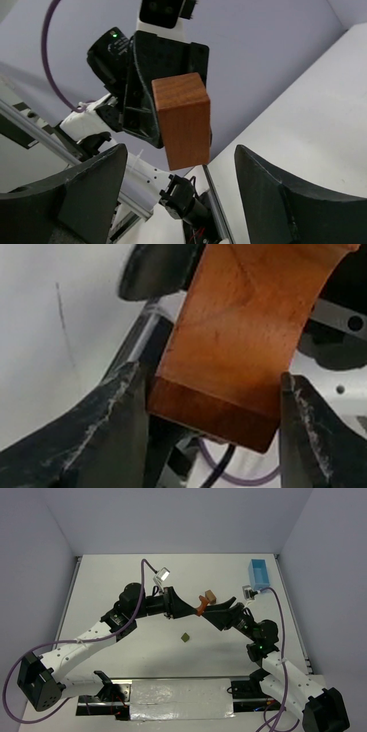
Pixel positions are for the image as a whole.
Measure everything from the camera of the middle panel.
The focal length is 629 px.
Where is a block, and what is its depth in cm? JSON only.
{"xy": [259, 303], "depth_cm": 14.9}
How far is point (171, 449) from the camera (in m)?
0.537
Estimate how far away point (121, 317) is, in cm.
59.7
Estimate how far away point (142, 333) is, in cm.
60.3
